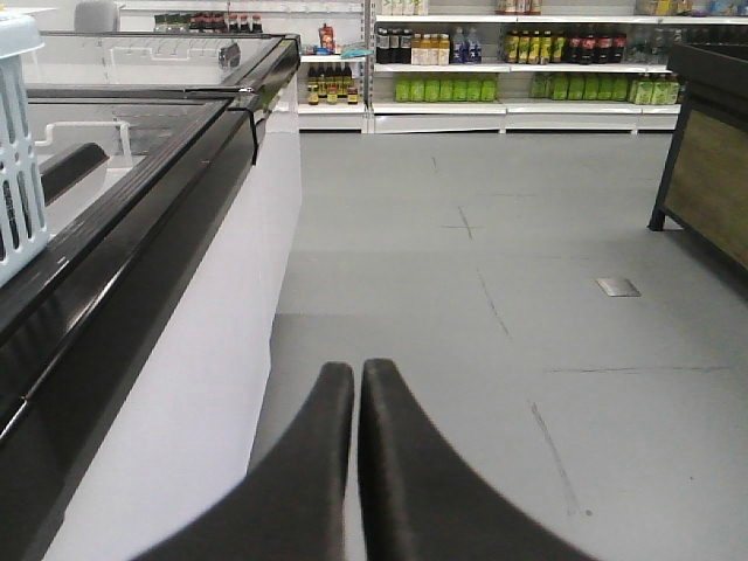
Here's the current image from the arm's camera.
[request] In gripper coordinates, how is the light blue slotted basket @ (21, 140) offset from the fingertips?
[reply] The fingertips need to go 208 millimeters left, 5 millimeters up and 267 millimeters forward.
